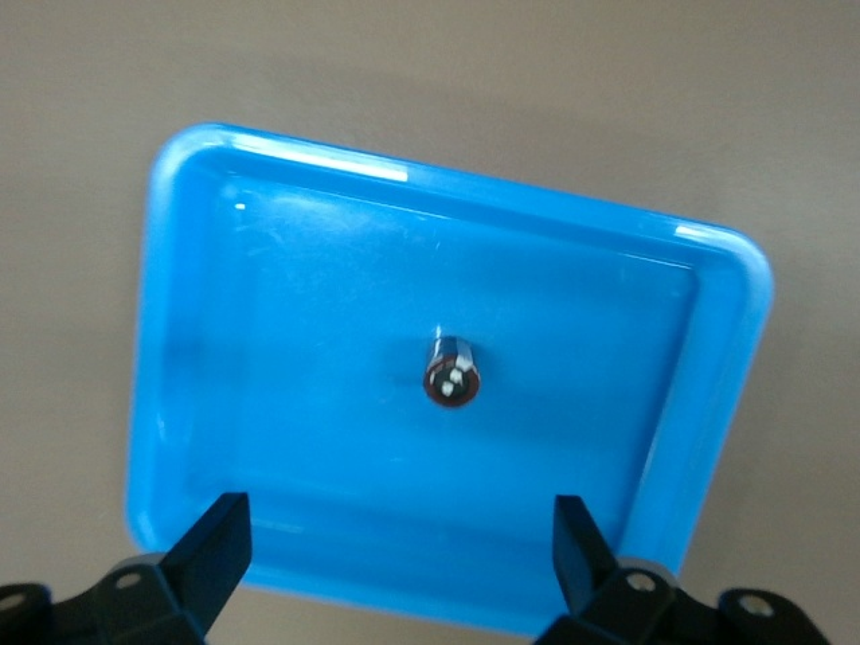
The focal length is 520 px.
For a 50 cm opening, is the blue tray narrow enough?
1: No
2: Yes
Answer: 2: Yes
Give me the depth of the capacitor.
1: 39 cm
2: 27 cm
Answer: 2: 27 cm
